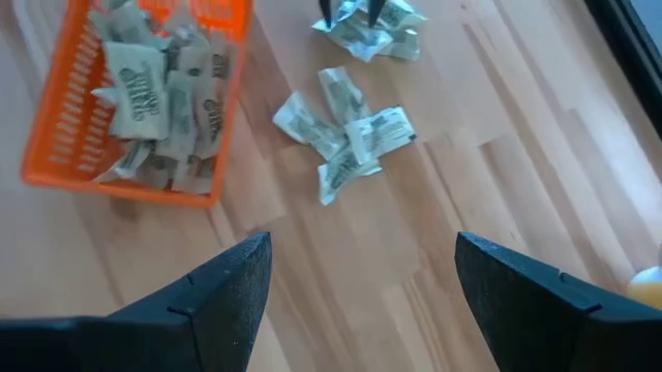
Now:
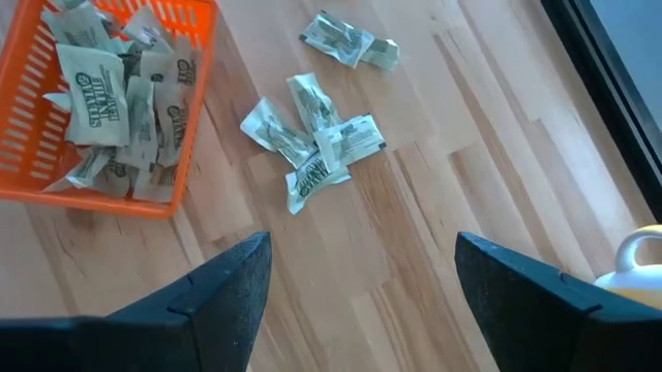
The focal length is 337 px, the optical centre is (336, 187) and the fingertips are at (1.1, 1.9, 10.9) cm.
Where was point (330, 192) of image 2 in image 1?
[361, 184]
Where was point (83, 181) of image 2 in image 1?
[127, 172]
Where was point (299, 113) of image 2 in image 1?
[330, 106]
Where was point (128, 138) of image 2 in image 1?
[168, 132]
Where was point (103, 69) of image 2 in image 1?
[146, 65]
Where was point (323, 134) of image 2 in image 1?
[353, 127]
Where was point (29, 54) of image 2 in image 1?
[77, 52]
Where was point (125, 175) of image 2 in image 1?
[164, 167]
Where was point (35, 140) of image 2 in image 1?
[83, 133]
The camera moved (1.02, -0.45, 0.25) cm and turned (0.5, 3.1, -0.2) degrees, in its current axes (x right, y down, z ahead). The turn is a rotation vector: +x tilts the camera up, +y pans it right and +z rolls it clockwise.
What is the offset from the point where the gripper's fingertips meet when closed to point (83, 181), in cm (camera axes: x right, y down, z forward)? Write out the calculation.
Same point in image 1: (127, 172)
Lens distortion: small, but there's too little parallax to triangulate reliably
Depth by eye ~ 20.7 cm
Right of the camera ~ -15.8 cm
Down from the camera ~ -0.4 cm
From the fingertips = (right, down, depth) - fingertips = (-15.8, -0.4, 20.7) - (1.1, 1.9, 10.9) = (-16.9, -2.3, 9.8) cm
If I closed now, would that point be between the fingertips? no
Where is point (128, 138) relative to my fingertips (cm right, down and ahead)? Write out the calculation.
Same point in image 1: (168, 132)
Lens distortion: small
Without the rotation = (168, 132) rotated by (-0.5, -3.1, 0.2) degrees = (145, 133)
Shift in x = 145 - 128 = 17 px
Pixels from centre = 145 - 336 = -191 px
Depth = (focal length * move right - pixels from centre * move ahead) / shift = (337 * 1.02 - (-191) * 0.25) / 17 = (343.74 - (-47.75)) / 17 = 391.49 / 17 = 23.0 cm
Right of the camera = (x - centre x) * depth / focal length = (128 - 336) * 23.0 / 337 = -14.2 cm
Down from the camera = (y - centre y) * depth / focal length = (138 - 187) * 23.0 / 337 = -3.3 cm
From the fingertips = (right, down, depth) - fingertips = (-14.2, -3.3, 23.0) - (1.1, 1.9, 10.9) = (-15.3, -5.2, 12.1) cm
If I closed now, would that point be between the fingertips? no
